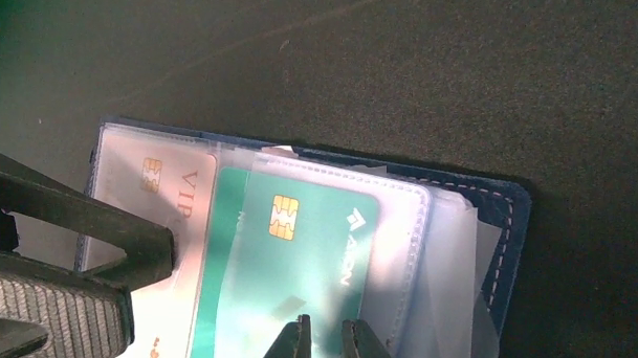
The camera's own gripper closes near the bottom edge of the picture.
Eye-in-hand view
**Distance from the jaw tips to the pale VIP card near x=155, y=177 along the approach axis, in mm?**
It's 56 mm.

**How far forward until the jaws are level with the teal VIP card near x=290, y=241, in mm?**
Looks like 21 mm.

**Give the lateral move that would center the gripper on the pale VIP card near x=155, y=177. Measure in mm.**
From here, 58 mm left.

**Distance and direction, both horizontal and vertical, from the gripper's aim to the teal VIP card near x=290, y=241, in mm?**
Move the gripper 10 mm left and 14 mm up.

